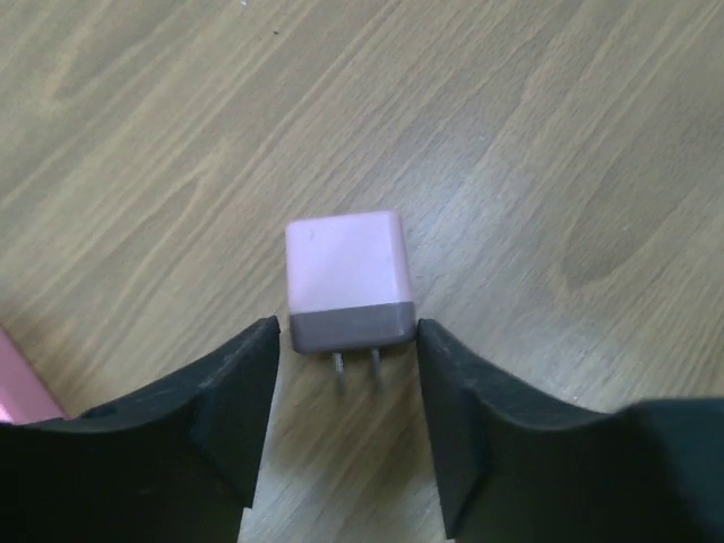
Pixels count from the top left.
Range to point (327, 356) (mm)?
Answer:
Approximately 166 mm.
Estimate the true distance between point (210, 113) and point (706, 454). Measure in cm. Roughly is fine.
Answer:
Just about 19 cm.
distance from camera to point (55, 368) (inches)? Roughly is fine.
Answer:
Point (55, 368) sits about 7 in away.
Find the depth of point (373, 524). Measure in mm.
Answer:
157 mm or so.
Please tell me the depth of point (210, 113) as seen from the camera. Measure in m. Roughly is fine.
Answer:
That's 0.18 m.
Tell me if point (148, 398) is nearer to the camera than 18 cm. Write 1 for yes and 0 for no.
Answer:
1
